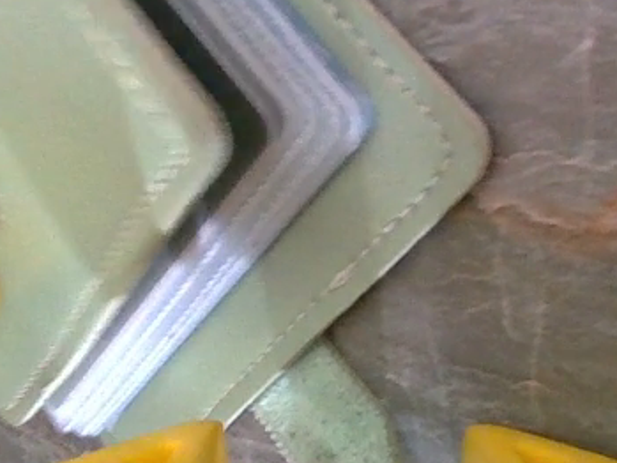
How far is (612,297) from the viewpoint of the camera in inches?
2.96

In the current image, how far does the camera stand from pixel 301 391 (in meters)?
0.105

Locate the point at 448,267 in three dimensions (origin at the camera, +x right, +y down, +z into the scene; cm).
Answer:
(1.8, 0.5, 8.7)

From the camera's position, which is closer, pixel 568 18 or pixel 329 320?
pixel 568 18

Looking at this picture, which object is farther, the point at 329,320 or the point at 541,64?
the point at 329,320

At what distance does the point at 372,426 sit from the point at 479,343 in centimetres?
2.2

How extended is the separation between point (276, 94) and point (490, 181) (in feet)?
0.094

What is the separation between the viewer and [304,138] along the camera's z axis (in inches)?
3.42

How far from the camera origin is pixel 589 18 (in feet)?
0.222

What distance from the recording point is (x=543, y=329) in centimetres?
8.1

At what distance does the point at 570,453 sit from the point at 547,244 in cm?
2.4

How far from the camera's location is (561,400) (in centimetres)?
8.3

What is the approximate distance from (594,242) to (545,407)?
23 millimetres

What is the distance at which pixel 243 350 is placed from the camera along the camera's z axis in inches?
4.31

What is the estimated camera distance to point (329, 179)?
0.298 ft

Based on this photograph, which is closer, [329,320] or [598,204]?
[598,204]

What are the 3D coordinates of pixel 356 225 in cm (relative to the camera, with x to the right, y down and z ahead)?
(0.6, -0.1, 9.1)

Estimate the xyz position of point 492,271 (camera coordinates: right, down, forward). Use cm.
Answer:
(2.2, 0.5, 8.3)

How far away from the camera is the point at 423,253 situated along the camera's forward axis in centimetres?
8.8

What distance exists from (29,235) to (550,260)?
73mm
